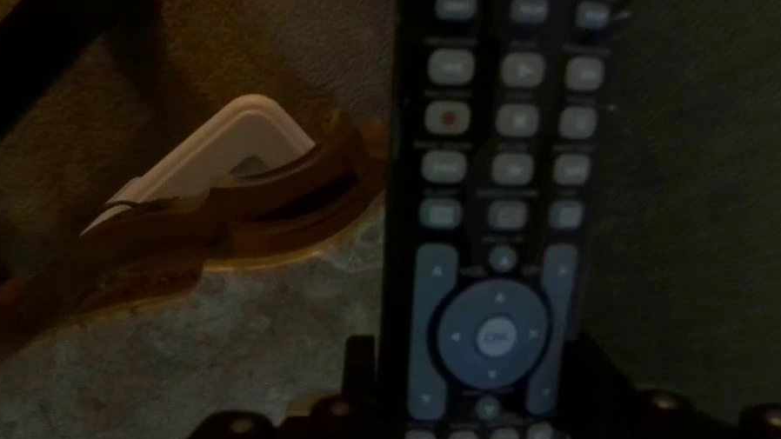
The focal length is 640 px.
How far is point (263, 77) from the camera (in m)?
0.873
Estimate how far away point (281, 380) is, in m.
0.383
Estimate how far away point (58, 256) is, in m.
0.503
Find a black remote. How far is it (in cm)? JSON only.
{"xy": [505, 43], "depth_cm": 12.5}
